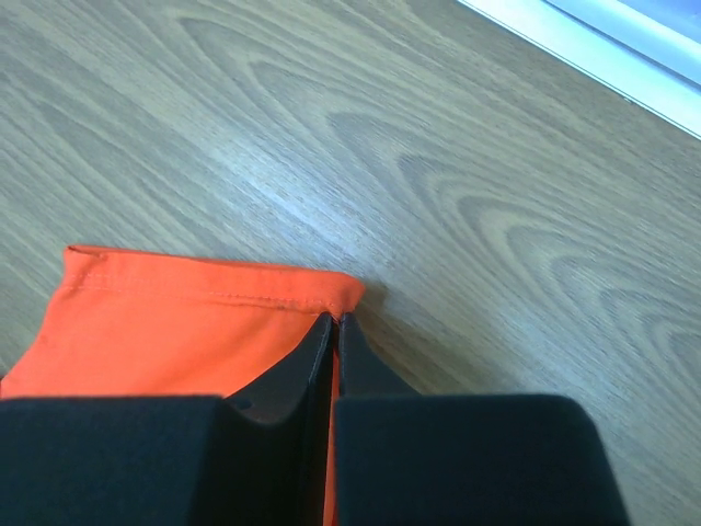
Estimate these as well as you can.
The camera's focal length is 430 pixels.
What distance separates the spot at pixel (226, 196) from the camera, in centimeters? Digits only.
19.1
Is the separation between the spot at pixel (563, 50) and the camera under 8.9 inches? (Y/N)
Y.
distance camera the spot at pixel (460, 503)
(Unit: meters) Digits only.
0.029
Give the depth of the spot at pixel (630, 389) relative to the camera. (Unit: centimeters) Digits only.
15.1
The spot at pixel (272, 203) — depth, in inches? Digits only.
7.3
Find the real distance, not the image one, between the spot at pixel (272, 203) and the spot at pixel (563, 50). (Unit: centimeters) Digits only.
12.9
